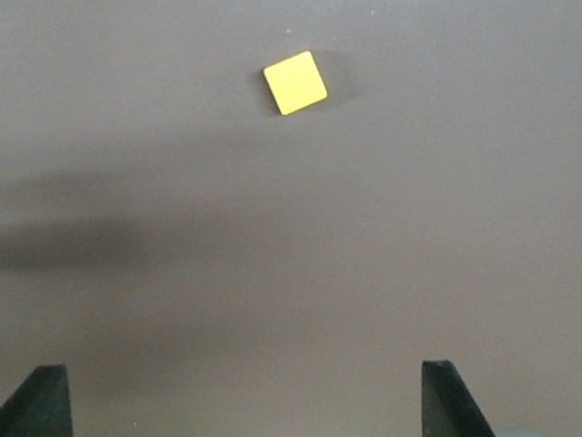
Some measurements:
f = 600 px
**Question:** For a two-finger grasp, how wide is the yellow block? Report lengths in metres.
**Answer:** Measured across, the yellow block comes to 0.050 meters.

